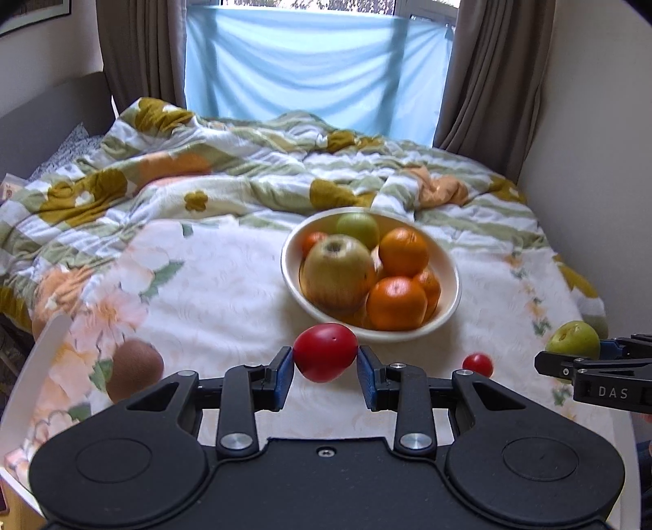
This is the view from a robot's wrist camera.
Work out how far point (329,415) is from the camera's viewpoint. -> 233 mm
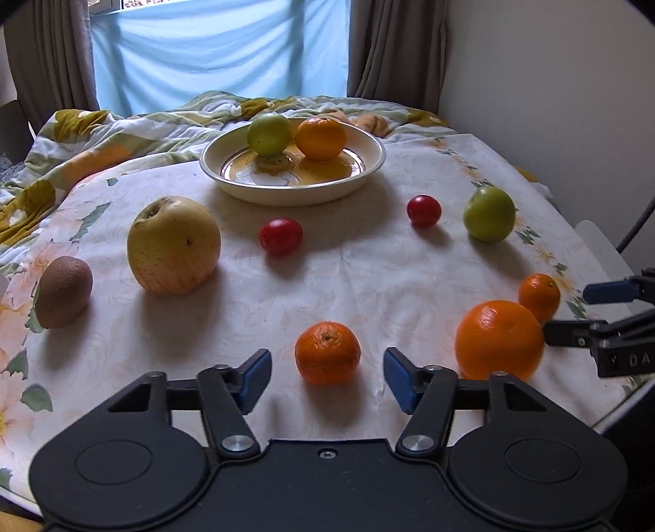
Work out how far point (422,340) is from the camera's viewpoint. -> 185 mm
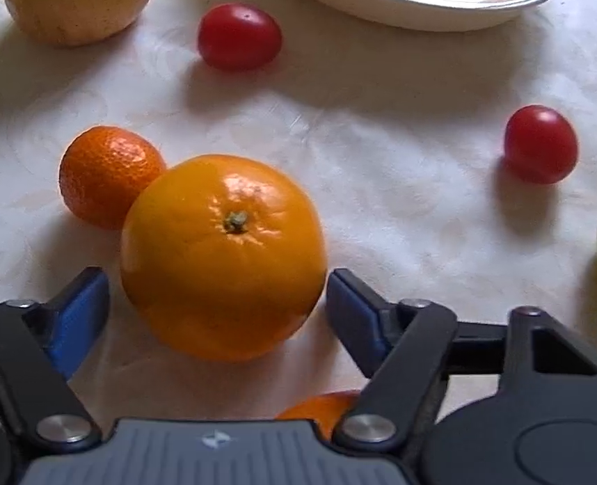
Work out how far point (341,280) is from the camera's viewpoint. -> 127 mm
